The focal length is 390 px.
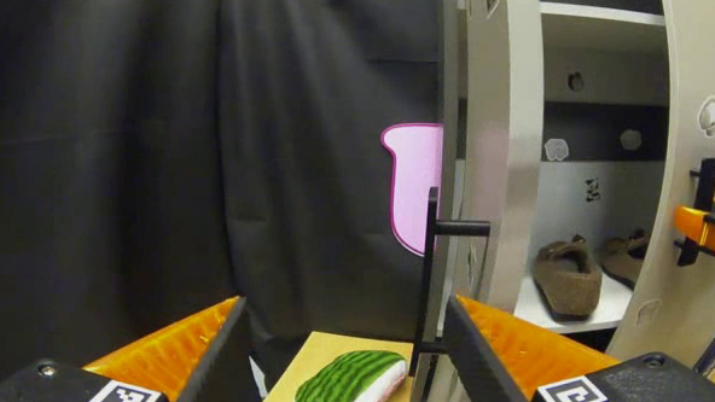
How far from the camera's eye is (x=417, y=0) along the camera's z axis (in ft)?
1.955

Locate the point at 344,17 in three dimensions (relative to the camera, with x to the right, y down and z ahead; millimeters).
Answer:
(-22, -379, 632)

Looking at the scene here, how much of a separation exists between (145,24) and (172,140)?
216 mm

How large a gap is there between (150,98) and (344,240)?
48.5 cm

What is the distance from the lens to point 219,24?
625 millimetres

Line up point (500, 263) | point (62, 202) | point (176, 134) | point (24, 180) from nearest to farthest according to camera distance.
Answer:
point (500, 263), point (24, 180), point (62, 202), point (176, 134)

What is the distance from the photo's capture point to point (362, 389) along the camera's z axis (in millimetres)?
587

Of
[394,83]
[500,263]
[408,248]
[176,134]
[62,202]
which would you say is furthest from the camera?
[408,248]

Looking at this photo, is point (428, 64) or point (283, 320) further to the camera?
point (283, 320)

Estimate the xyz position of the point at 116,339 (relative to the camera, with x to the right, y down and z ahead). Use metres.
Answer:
(-0.355, 0.259, 0.472)

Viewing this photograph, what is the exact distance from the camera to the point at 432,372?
1.696ft

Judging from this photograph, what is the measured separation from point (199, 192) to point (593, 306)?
0.655 m

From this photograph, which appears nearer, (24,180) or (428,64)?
(24,180)

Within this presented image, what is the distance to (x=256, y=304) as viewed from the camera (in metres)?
0.818

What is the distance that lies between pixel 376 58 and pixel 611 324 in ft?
2.075

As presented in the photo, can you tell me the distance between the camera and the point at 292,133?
71.8 cm

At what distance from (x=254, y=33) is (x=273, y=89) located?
0.132 metres

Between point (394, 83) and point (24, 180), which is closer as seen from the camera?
point (24, 180)

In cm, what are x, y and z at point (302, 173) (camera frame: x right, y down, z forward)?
(-10.8, -6.1, 75.1)

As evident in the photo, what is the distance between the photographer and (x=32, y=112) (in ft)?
1.048

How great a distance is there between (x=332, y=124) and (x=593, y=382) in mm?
679

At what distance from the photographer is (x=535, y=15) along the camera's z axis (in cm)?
13.0

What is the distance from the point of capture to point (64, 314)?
38.6cm
